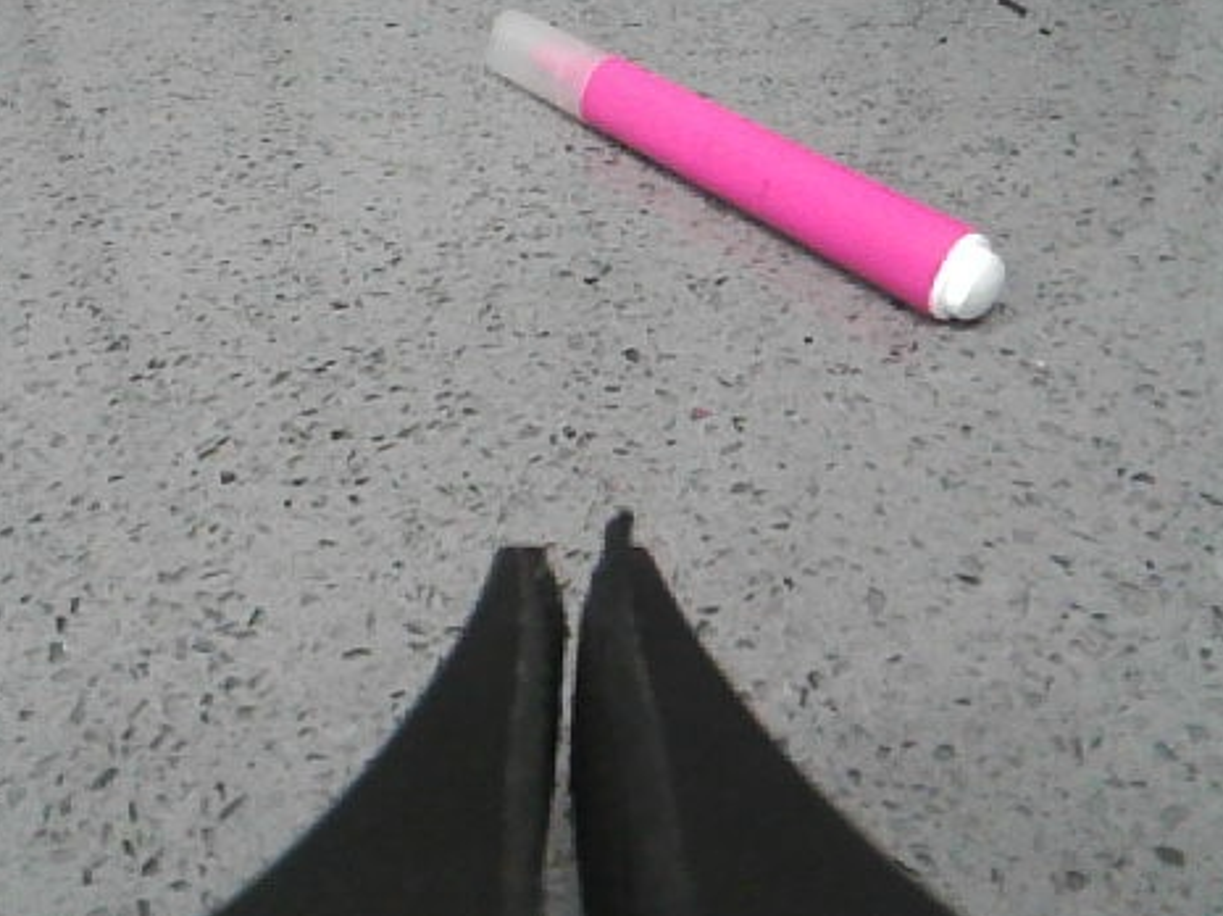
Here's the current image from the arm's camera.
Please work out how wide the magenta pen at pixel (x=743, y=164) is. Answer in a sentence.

The real-world width of the magenta pen at pixel (x=743, y=164) is close to 1.6 centimeters.

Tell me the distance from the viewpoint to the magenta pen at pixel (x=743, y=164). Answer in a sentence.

The estimated depth of the magenta pen at pixel (x=743, y=164) from the camera is 24.0 centimeters.

